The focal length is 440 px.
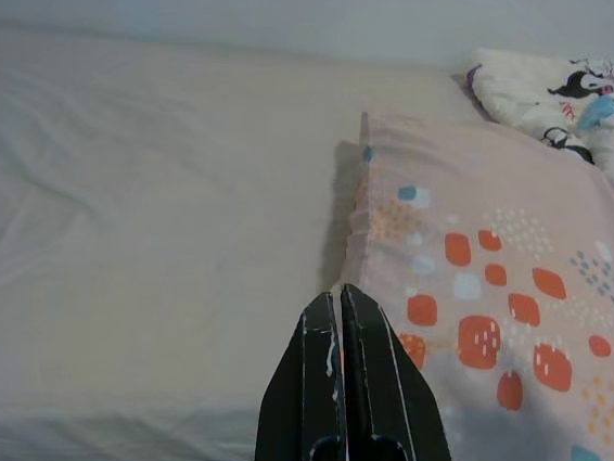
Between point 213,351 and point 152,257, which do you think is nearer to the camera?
point 213,351

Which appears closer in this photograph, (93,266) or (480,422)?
(480,422)

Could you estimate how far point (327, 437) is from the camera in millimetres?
67

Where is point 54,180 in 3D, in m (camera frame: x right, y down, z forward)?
(-0.356, -0.071, 0.620)

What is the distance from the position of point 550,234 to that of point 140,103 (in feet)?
2.260

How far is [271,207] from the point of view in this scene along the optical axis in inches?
25.03

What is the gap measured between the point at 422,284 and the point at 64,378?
0.345 meters

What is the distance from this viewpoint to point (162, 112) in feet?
2.583

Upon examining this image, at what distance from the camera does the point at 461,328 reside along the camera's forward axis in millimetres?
366

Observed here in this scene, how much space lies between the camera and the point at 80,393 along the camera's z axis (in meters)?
0.407

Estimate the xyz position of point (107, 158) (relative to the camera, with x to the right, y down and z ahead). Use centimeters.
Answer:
(-30.5, -11.0, 67.4)

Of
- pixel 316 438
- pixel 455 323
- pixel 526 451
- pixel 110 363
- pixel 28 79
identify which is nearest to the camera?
pixel 316 438

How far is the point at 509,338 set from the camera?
0.360m

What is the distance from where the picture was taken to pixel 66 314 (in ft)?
1.525

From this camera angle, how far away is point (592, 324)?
37.9 cm

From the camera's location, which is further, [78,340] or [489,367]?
[78,340]

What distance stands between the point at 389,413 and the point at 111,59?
38.50 inches

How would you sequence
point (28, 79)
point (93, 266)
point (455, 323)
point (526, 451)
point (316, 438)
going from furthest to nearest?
point (28, 79) → point (93, 266) → point (455, 323) → point (526, 451) → point (316, 438)

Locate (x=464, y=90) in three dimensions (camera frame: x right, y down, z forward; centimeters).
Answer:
(36.1, -32.1, 102.1)

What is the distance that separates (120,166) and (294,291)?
34.1 centimetres

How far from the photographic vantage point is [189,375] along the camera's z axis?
435 mm

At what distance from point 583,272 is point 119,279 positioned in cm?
48.3

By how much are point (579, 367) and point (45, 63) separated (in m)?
0.967
